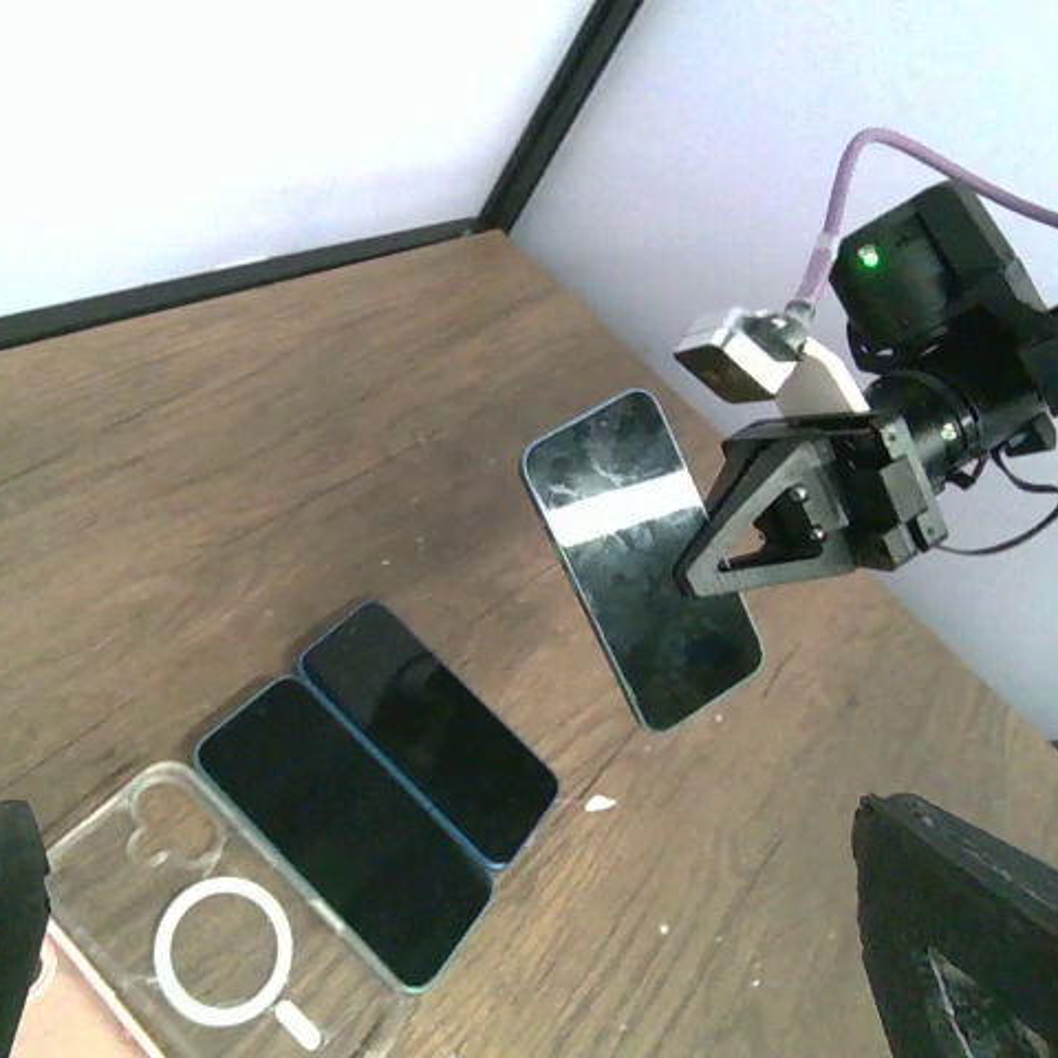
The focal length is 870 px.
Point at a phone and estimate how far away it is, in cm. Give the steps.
Position in the image: (611, 483)
Endpoints: (580, 418), (709, 701)
Apparent size = sqrt((709 - 580)^2 + (701 - 418)^2) = 311 px
True size ≈ 14.1 cm
Distance from the camera = focal length * true size / apparent size = 870 * 14.1 / 311 = 39.4 cm
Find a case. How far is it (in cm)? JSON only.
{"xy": [159, 838], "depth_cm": 36.3}
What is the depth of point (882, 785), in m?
0.585
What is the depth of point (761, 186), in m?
0.741
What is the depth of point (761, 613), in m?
0.643
